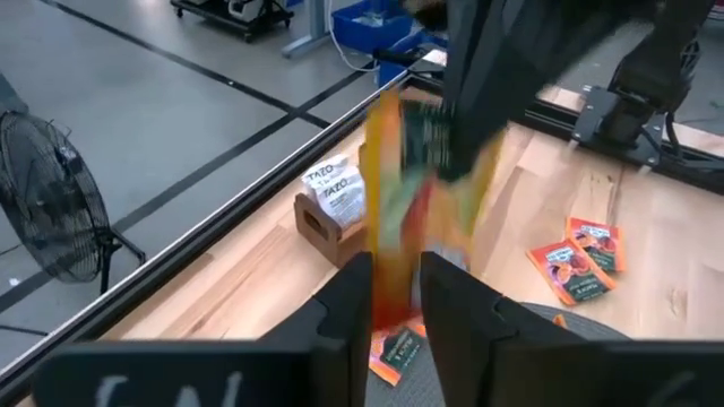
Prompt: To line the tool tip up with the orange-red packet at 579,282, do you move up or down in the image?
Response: down

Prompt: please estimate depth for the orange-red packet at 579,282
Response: about 40.9cm

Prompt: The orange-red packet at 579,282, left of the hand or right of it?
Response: right

